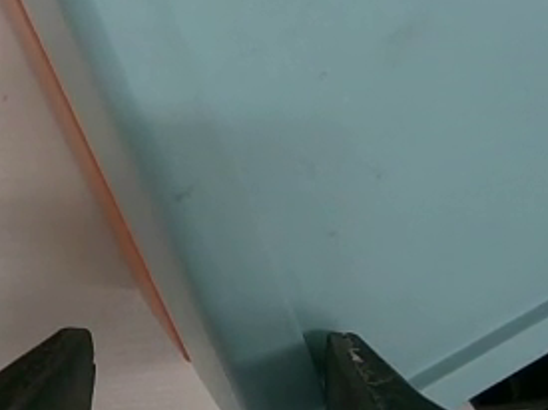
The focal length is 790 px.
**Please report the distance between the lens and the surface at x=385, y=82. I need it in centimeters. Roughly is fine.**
14

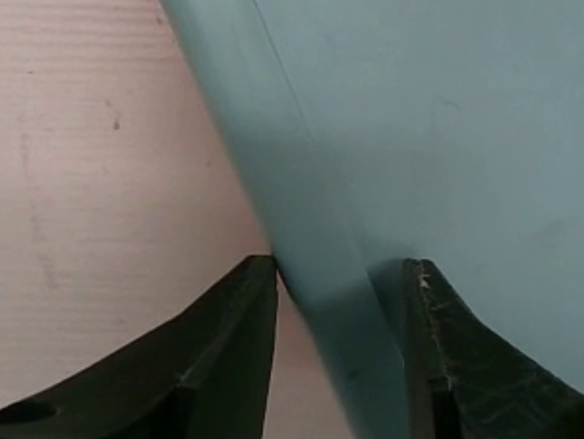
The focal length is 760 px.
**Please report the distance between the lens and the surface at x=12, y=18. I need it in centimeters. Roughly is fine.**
27

